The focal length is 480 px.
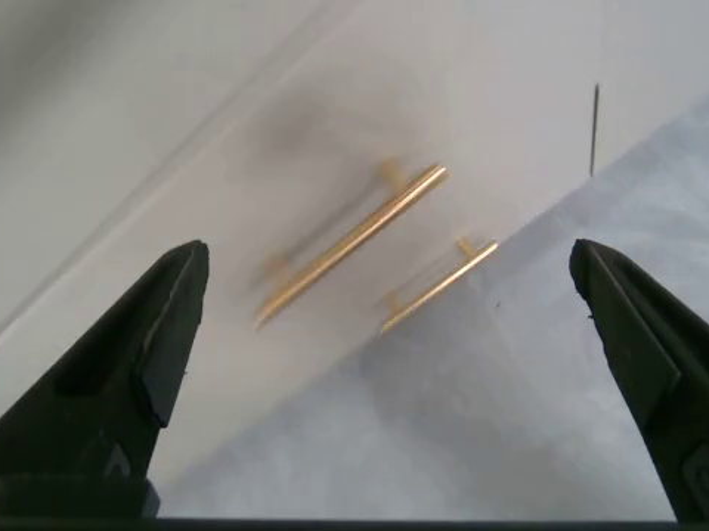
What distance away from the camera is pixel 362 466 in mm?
710

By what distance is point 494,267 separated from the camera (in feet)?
2.20

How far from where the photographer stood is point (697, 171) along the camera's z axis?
0.58 meters

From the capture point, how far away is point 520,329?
0.64 m

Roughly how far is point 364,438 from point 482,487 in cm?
17.8

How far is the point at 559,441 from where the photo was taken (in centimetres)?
61.1

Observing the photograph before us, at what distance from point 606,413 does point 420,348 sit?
0.817 ft

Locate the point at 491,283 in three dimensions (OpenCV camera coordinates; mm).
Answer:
(188, 26, 664)

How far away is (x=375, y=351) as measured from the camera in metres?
0.73

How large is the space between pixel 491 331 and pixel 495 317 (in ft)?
0.06

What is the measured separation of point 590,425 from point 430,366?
214mm

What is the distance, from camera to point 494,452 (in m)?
0.64

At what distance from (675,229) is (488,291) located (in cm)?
23.7

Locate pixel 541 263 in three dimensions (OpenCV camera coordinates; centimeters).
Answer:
(24.9, -0.3, 64.1)

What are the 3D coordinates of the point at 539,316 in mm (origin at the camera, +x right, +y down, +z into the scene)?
(244, 67, 634)

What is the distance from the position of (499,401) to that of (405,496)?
0.19 m

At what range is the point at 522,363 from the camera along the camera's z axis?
2.084 feet

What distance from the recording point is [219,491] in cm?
81.2
